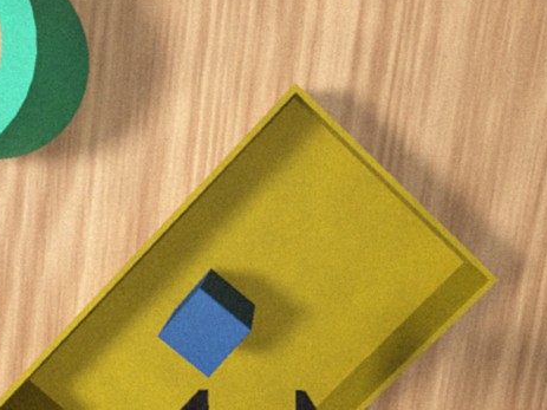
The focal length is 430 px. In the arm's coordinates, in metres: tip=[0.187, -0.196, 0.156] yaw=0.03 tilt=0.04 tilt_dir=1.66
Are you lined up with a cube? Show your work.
Cube: at (209, 323)
Spot straight below the gripper: (263, 310)
Offset right in the image ≈ -0.023 m
Offset up in the image ≈ 0.007 m, after correcting for the viewing angle (in raw pixels, the point is below the landing spot)
Image right, in the arm's axes = (cos(yaw), sin(yaw)) = (cos(0.03), sin(0.03)) = (1.000, 0.030)
Image up, in the arm's axes = (-sin(yaw), cos(yaw)) = (-0.030, 1.000)
Move = offset right × image right + offset up × image up = -0.023 × (1.000, 0.030) + 0.007 × (-0.030, 1.000) = (-0.023, 0.006) m
New position = tip + move = (0.187, -0.196) + (-0.023, 0.006) = (0.164, -0.190) m
Distance to move = √((-0.023)² + 0.006²) = 0.024 m
Lined up (within 0.02 m)? 0.024 ≥ 0.02, so no
